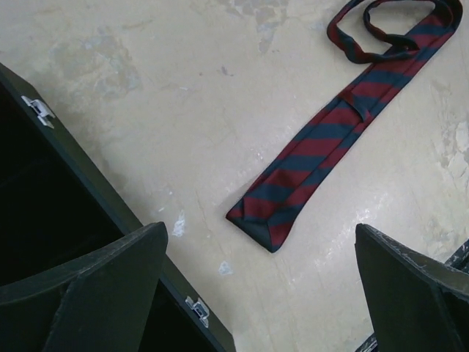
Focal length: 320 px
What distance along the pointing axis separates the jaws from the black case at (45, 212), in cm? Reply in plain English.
The black case at (45, 212) is 9.1cm ahead.

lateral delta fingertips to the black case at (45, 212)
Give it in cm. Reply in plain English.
About 20.9cm to the left, I think.

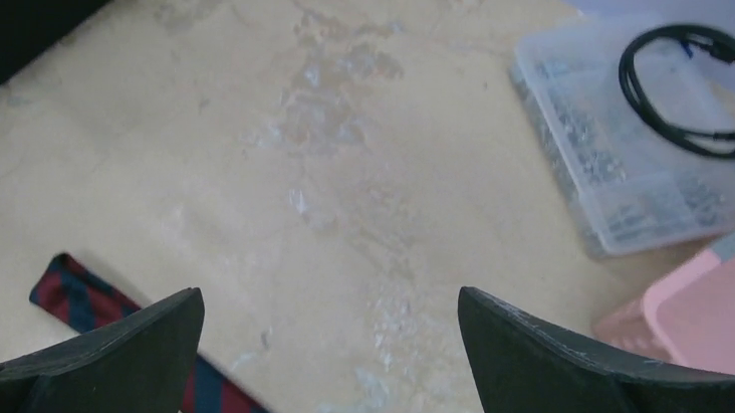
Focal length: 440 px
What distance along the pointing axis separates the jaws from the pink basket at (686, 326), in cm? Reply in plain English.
The pink basket is 8.3cm ahead.

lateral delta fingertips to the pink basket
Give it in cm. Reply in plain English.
About 26.9cm to the right, I think.

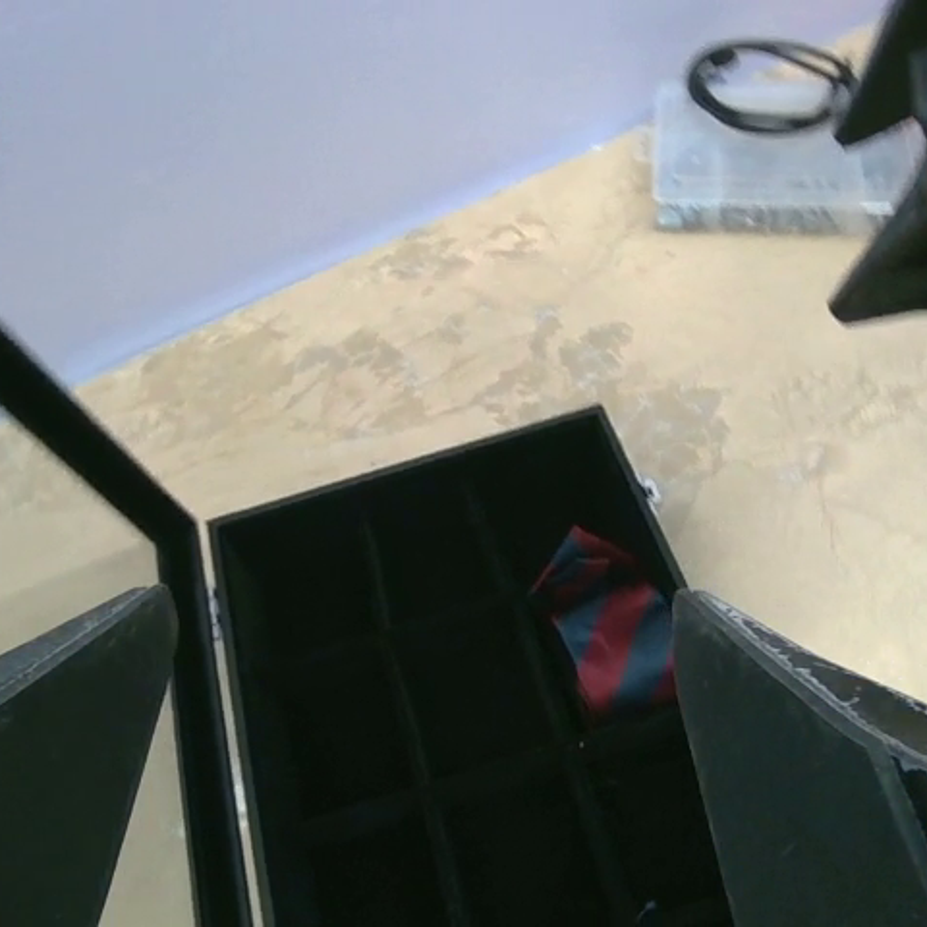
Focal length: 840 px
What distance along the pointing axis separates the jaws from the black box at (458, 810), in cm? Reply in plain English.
The black box is 7.1cm ahead.

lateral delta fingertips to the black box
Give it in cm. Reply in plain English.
About 0.6cm to the right, I think.

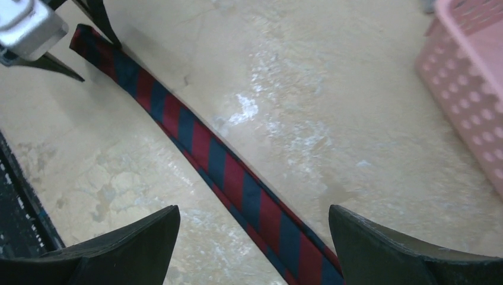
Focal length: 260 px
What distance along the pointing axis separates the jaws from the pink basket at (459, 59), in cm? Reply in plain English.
The pink basket is 8.8cm ahead.

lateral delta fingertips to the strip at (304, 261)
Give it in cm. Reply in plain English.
About 4.8cm to the right, I think.

